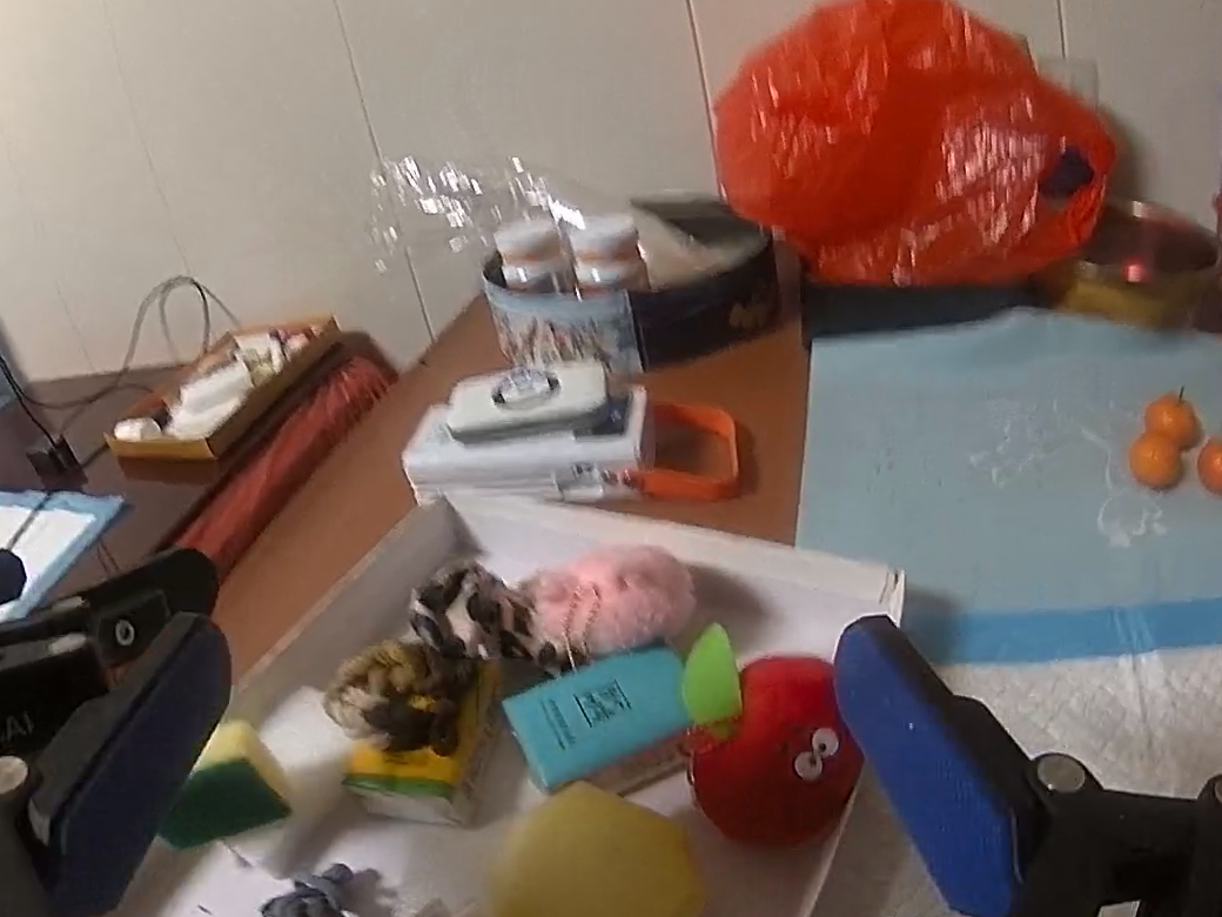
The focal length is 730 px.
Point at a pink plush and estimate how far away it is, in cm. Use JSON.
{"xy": [601, 602], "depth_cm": 27.9}
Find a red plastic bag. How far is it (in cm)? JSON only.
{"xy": [894, 131], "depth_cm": 43.4}
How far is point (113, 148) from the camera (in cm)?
93.6
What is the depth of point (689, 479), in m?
0.40
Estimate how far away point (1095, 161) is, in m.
0.37
